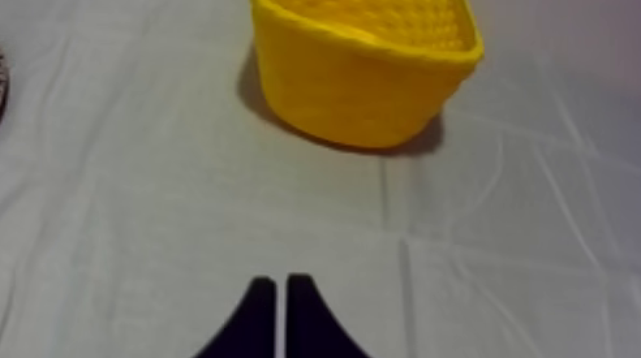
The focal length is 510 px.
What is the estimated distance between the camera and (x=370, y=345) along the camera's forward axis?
291 millimetres

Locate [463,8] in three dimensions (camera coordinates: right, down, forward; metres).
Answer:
(0.127, -0.152, 0.420)

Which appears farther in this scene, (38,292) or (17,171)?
(17,171)

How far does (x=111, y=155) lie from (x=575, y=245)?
0.388 meters

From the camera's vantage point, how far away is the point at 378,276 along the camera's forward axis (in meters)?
0.329

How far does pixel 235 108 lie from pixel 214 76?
0.156 ft

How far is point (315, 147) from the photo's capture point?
0.402m

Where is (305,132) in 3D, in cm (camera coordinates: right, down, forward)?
(-1.2, -3.7, 40.1)

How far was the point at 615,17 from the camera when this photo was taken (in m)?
0.621

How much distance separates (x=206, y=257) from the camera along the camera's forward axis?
0.306m

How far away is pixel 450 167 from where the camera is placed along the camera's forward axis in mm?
429

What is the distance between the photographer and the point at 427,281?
1.105 ft

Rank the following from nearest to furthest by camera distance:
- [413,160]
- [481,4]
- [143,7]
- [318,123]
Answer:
[318,123]
[413,160]
[143,7]
[481,4]

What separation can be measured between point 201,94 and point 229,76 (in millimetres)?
38

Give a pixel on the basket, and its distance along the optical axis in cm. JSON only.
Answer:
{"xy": [364, 50], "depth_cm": 32.4}

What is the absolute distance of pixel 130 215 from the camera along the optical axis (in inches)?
12.29

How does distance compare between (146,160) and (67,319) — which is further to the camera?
(146,160)

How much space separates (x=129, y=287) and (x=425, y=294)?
0.623ft
